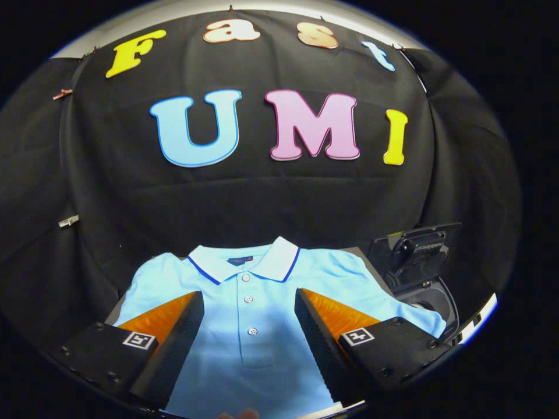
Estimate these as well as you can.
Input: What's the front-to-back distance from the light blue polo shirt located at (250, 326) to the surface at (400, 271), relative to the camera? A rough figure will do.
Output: 91 cm
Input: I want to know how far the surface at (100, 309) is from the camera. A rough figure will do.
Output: 50 cm
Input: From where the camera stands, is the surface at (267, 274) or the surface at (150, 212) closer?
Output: the surface at (267, 274)
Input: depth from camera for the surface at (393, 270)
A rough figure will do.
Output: 108 cm
